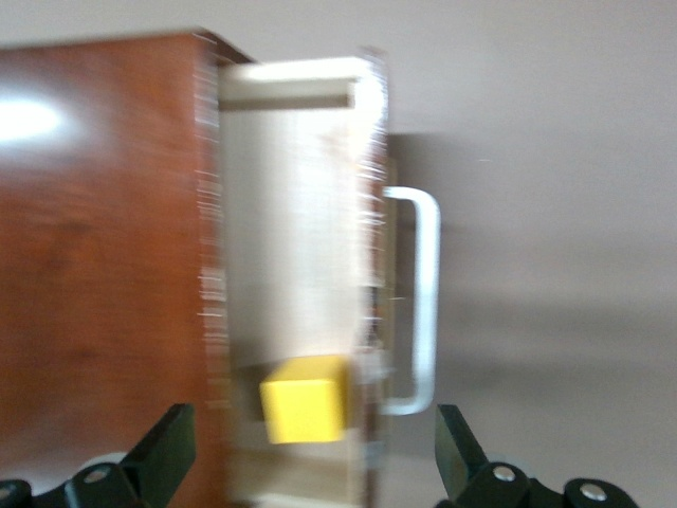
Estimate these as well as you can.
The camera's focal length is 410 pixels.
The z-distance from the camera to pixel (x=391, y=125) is 16.3 in.
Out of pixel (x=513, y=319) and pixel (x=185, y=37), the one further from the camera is pixel (x=513, y=319).
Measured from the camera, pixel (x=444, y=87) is 15.7 in away.
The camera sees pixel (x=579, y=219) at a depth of 15.3 in.
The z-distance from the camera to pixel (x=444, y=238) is 16.6 in.
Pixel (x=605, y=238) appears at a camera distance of 15.2 in.
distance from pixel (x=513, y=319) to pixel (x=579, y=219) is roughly 4.5 in
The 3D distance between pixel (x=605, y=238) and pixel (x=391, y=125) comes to 9.1 in.
